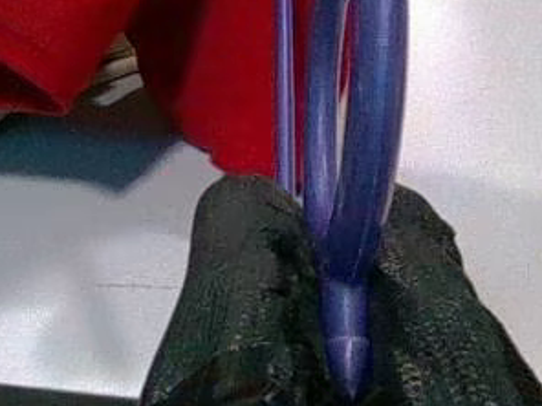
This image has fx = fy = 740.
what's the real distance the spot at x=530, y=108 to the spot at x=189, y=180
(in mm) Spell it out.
One hundred twenty-five millimetres.
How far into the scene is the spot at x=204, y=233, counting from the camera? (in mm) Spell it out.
Seventy-nine millimetres.
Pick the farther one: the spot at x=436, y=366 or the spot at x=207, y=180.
The spot at x=207, y=180.
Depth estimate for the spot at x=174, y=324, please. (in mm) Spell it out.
Sixty-eight millimetres.
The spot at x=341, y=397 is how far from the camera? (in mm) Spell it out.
Sixty-five millimetres.
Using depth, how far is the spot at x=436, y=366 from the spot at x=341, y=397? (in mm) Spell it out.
Nine millimetres.
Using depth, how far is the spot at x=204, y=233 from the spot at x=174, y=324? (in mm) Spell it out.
Fourteen millimetres.
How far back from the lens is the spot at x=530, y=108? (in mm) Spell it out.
Two hundred sixty-two millimetres.
